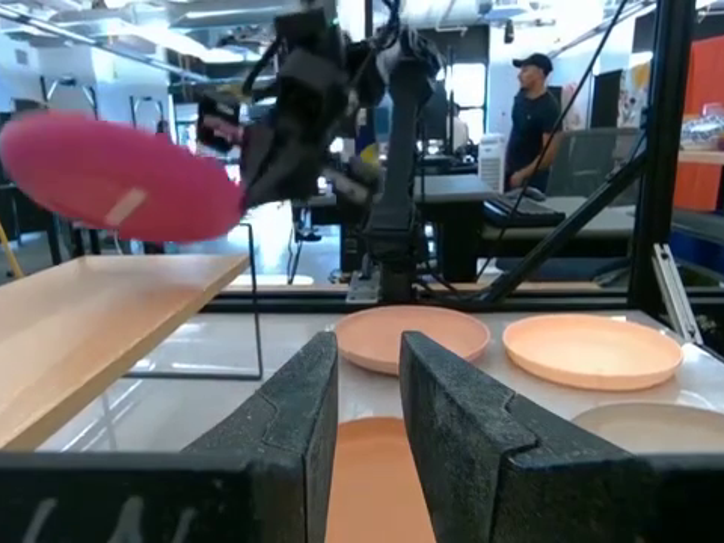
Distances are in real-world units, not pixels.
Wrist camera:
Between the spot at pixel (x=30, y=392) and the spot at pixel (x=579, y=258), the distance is 1.02 m.
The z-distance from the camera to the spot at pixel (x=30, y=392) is 0.22 m.
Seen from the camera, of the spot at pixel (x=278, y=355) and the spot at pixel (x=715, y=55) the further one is the spot at pixel (x=715, y=55).
